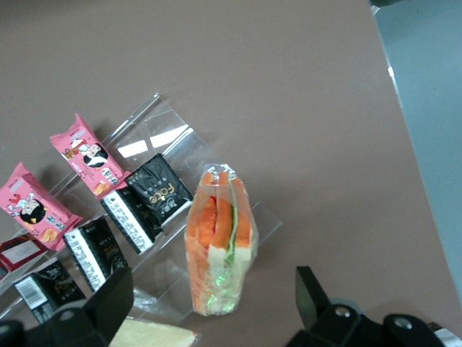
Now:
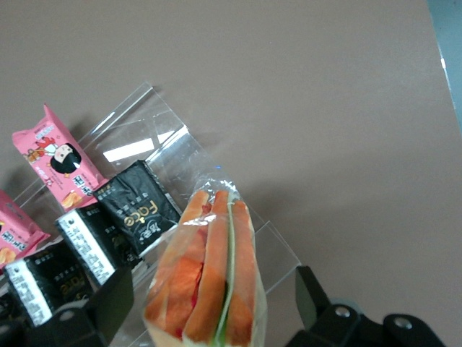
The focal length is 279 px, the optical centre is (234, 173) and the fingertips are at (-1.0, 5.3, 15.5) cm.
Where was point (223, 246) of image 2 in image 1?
[228, 203]
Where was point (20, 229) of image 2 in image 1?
[60, 213]
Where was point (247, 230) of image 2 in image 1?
[243, 194]
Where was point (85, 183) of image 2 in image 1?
[112, 174]
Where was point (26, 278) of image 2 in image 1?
[80, 242]
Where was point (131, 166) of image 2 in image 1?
[152, 158]
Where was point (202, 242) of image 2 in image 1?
[214, 202]
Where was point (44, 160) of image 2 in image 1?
[78, 157]
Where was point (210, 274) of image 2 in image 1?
[222, 218]
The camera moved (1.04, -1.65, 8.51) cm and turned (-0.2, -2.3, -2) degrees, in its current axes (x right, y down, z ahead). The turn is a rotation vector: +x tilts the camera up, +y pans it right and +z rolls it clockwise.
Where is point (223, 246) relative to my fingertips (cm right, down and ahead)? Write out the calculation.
Same point in image 1: (228, 203)
Lens distortion: small
With the camera's turn undone = (228, 203) rotated by (0.2, 2.3, 2) degrees = (238, 202)
Shift in y = 202 − 246 = -44 px
Pixels from centre = 202 − 173 = 29 px
Depth = (focal length × move down − pixels from centre × move ahead) / shift = (279 × (-1.65) − 29 × 8.51) / (-44) = (-460.35 − 246.79) / (-44) = -707.14 / (-44) = 16.1 cm
Right of the camera = (x − centre x) × depth / focal length = (223 − 234) × 16.1 / 279 = -0.6 cm
Down from the camera = (y − centre y) × depth / focal length = (246 − 173) × 16.1 / 279 = 4.2 cm
From the fingertips = (right, down, depth) − fingertips = (-0.6, 4.2, 16.1) − (-1.0, 5.3, 15.5) = (0.4, -1.1, 0.6) cm
If I closed now, would that point be between the fingertips? maybe
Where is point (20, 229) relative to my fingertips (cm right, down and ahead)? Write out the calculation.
Same point in image 1: (60, 213)
Lens distortion: small
With the camera's turn undone = (60, 213) rotated by (0.2, 2.3, 2) degrees = (74, 205)
Shift in x = 74 − 20 = 54 px
Pixels from centre = 74 − 234 = -160 px
Depth = (focal length × move right − pixels from centre × move ahead) / shift = (279 × 1.04 − (-160) × 8.51) / 54 = (290.16 − (-1361.6)) / 54 = 1651.76 / 54 = 30.6 cm
Right of the camera ≈ -23.7 cm
Down from the camera ≈ 6.2 cm
From the fingertips = (right, down, depth) − fingertips = (-23.7, 6.2, 30.6) − (-1.0, 5.3, 15.5) = (-22.7, 0.9, 15.1) cm
If I closed now, would that point be between the fingertips? no
